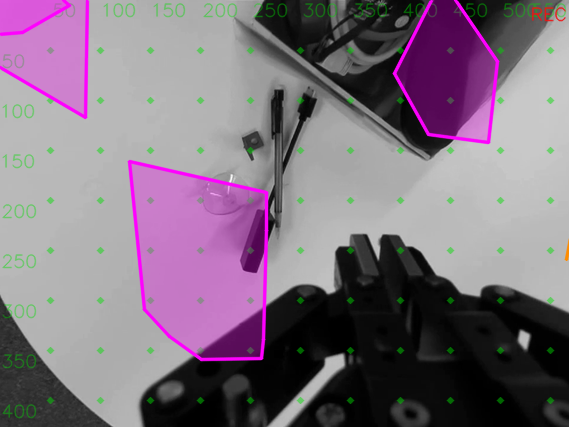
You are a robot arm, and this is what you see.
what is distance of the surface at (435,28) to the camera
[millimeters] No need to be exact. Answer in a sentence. Looking through the camera, the surface at (435,28) is about 302 mm away.
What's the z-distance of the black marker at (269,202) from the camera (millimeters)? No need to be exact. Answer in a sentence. From the lens, the black marker at (269,202) is about 419 mm away.
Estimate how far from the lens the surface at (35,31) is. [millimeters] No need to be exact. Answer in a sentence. Along the camera's viewing axis, the surface at (35,31) is 318 mm out.
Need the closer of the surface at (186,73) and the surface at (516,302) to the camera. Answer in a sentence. From the camera's viewpoint, the closer of the surface at (186,73) and the surface at (516,302) is the surface at (516,302).
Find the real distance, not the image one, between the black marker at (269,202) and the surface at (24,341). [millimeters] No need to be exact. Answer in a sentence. The distance of the black marker at (269,202) from the surface at (24,341) is about 1306 mm.
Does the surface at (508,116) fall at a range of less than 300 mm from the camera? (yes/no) no
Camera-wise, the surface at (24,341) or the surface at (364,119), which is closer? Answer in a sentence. Out of the surface at (24,341) and the surface at (364,119), closest to the camera is the surface at (364,119).
